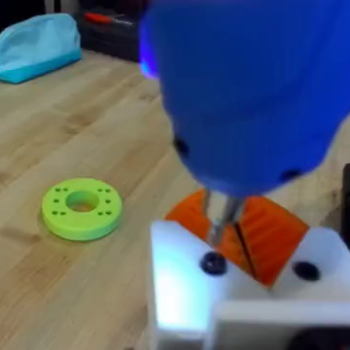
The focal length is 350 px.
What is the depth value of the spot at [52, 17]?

around 0.696 meters

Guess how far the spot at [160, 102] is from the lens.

around 0.664 meters

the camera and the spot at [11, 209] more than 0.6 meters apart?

nope

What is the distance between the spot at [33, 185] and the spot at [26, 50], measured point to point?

around 0.353 meters

